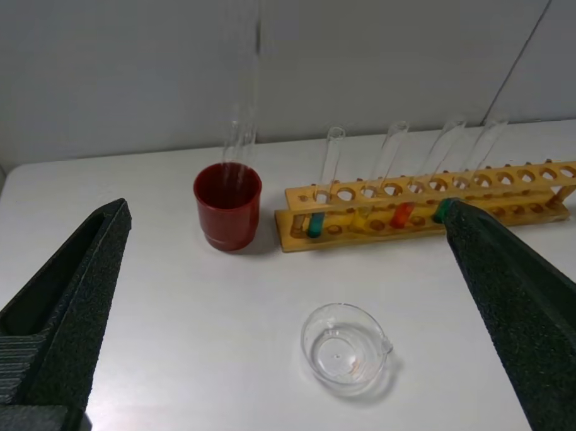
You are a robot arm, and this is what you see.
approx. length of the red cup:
110 millimetres.
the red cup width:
71 millimetres.
